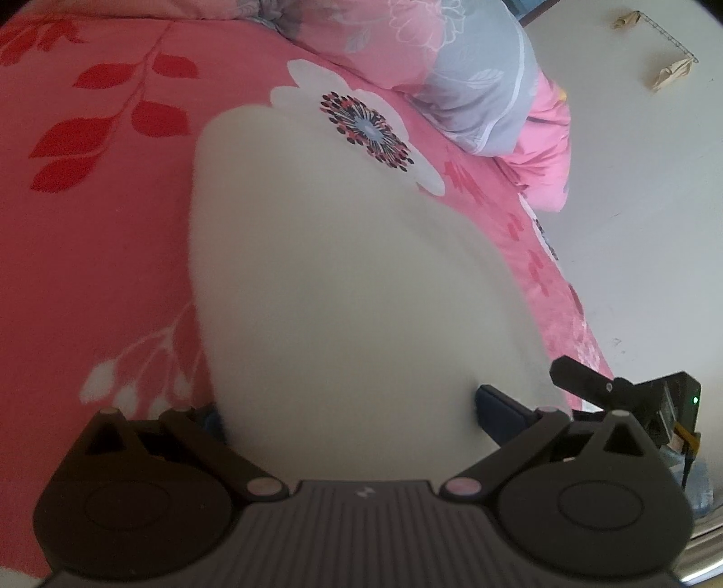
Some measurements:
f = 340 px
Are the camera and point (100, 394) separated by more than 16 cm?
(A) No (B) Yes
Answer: A
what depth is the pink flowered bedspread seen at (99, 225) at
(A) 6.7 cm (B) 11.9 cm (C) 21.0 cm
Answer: B
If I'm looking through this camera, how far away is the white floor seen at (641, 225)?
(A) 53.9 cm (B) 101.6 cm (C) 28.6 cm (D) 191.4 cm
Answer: B
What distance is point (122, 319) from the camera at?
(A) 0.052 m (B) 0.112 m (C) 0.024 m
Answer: B
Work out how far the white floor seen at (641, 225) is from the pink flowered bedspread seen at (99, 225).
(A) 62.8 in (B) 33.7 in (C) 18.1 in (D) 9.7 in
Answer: A
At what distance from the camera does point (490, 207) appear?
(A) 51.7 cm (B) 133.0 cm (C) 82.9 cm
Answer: A
